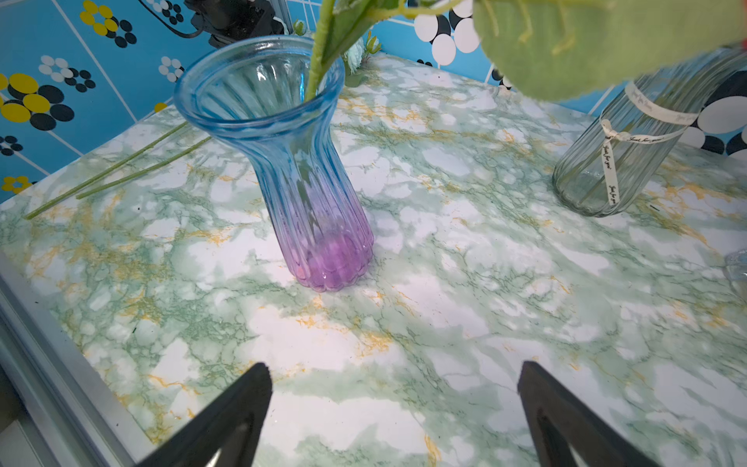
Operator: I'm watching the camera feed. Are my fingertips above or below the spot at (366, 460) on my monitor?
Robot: Above
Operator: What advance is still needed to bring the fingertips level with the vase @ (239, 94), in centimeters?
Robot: 14.6 centimeters
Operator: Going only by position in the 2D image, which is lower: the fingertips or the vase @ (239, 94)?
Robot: The fingertips
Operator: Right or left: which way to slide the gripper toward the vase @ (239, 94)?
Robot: Left
